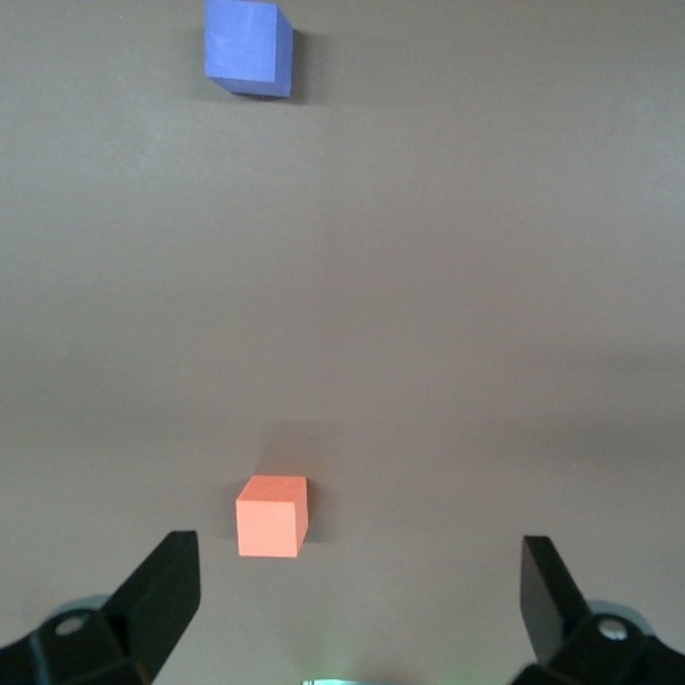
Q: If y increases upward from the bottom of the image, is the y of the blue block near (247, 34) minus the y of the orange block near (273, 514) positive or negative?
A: positive
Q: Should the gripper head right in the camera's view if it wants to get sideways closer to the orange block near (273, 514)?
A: no
